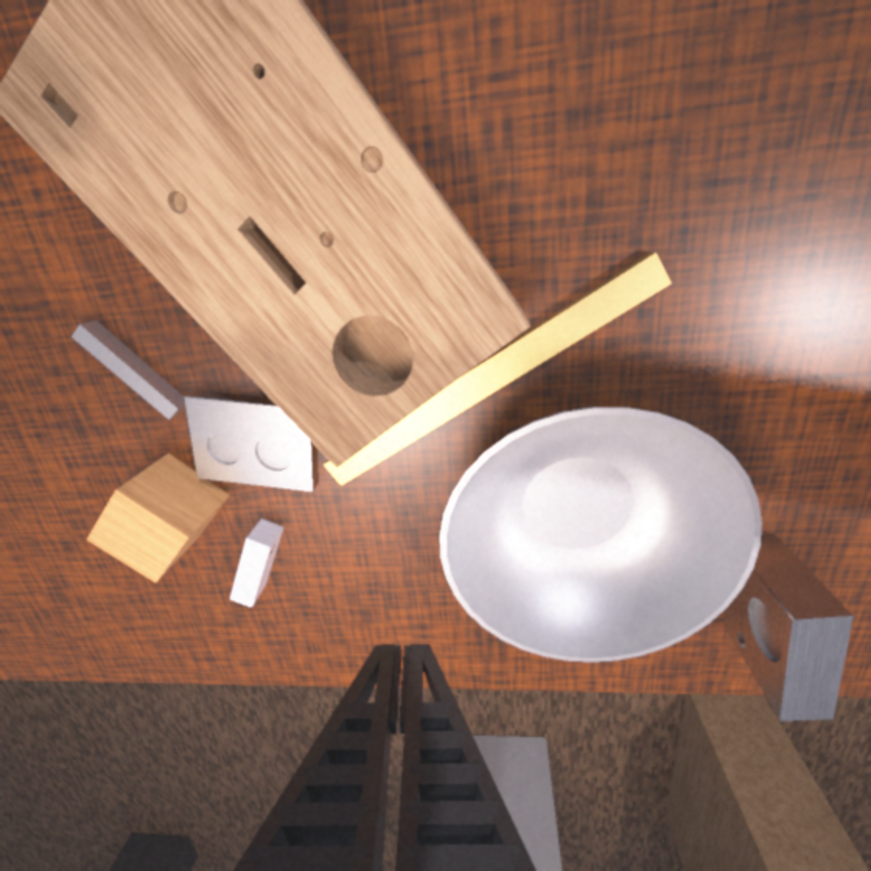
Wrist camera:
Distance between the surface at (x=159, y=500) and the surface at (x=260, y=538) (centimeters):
6.3 centimeters
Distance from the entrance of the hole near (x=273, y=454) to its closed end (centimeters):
0.3 centimeters
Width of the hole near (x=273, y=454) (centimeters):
2.3 centimeters
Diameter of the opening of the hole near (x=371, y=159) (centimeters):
0.9 centimeters
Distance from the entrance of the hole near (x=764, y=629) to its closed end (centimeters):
0.3 centimeters
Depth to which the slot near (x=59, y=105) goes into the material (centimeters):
0.6 centimeters
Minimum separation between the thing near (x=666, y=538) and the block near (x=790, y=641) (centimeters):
1.6 centimeters
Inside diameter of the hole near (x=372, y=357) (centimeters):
3.8 centimeters
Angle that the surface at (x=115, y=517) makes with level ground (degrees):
0 degrees
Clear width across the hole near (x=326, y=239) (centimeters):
0.6 centimeters
